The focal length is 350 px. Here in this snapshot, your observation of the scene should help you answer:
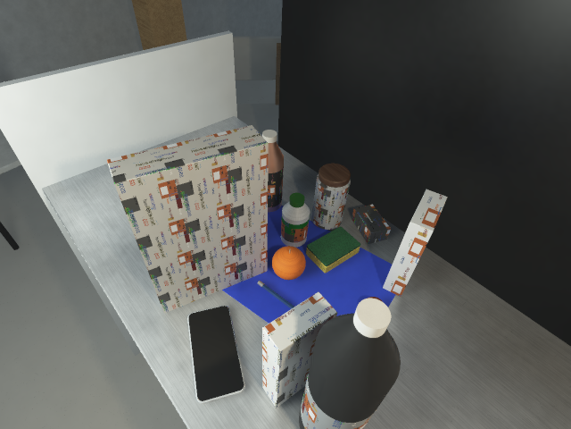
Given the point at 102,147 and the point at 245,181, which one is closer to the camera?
the point at 245,181

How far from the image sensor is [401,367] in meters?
0.59

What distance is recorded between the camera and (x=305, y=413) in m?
0.46

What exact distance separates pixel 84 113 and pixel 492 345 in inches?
38.72

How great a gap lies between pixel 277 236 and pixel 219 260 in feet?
0.63

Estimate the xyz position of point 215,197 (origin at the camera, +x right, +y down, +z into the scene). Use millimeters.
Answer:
(-103, -24, 519)

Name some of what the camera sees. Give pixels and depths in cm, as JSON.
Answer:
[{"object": "bottle", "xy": [294, 221], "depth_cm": 70.6}, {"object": "box", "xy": [292, 347], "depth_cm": 41.4}, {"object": "sponge", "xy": [333, 249], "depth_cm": 72.4}]

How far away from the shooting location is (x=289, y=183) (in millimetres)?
915

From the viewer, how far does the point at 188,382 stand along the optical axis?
1.831 ft

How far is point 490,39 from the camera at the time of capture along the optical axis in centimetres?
69.5

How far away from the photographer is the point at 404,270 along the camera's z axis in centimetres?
63.6

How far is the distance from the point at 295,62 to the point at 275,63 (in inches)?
38.34

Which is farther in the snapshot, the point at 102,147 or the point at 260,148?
the point at 102,147

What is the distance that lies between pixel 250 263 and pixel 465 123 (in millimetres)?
578

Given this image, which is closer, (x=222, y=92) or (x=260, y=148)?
(x=260, y=148)

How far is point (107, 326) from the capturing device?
5.251ft

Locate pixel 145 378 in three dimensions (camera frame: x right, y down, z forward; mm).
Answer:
(-572, 670, 1449)

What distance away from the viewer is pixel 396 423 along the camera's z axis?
1.736ft
